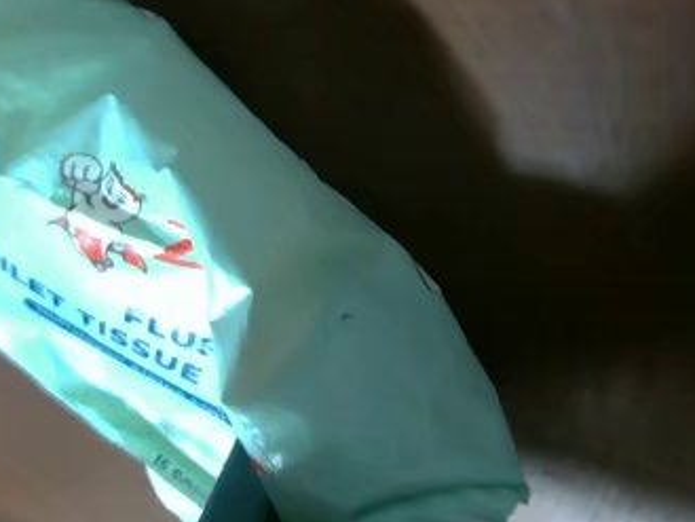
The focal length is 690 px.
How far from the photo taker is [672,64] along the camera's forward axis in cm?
6.7

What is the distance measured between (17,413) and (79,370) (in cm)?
11.1

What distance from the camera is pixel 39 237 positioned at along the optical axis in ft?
0.269

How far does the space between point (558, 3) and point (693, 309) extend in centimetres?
3.5

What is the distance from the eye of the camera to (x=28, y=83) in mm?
79

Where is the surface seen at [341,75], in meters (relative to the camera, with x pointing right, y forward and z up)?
(-0.001, 0.090, 0.025)

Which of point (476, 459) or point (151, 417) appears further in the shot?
point (151, 417)

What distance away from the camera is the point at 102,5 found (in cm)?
8.4

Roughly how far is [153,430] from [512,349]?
0.048 m

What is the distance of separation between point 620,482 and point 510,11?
0.057 metres

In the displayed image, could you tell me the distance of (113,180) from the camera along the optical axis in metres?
0.075

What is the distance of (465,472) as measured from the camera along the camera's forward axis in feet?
0.221

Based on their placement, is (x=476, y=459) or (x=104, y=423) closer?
(x=476, y=459)

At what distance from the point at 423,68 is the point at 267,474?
0.163ft

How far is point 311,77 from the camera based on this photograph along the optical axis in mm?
93

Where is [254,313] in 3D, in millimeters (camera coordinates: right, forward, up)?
(-9, 68, -5)

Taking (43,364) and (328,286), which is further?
(43,364)

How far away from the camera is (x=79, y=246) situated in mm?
80

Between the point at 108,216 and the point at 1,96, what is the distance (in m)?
0.021

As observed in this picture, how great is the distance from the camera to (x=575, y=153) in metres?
0.075

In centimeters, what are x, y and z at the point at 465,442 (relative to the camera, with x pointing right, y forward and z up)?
(1.1, 6.9, -1.8)
